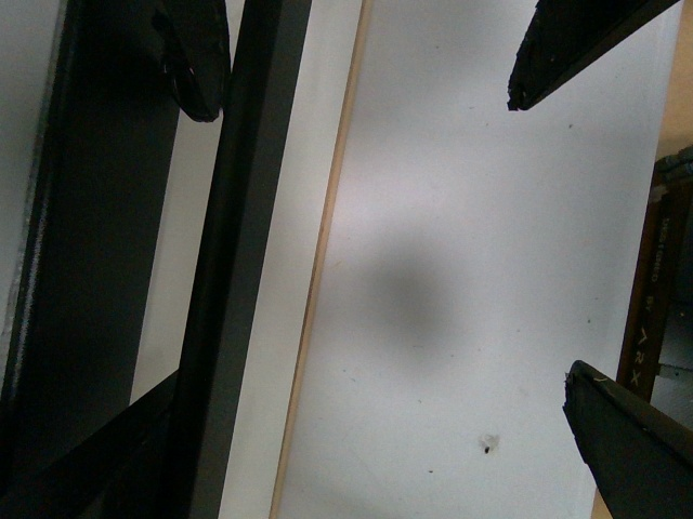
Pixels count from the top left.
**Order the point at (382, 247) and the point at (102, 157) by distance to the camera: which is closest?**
the point at (102, 157)

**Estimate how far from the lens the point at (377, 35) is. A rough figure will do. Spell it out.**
nine inches

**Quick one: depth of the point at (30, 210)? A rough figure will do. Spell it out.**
three inches

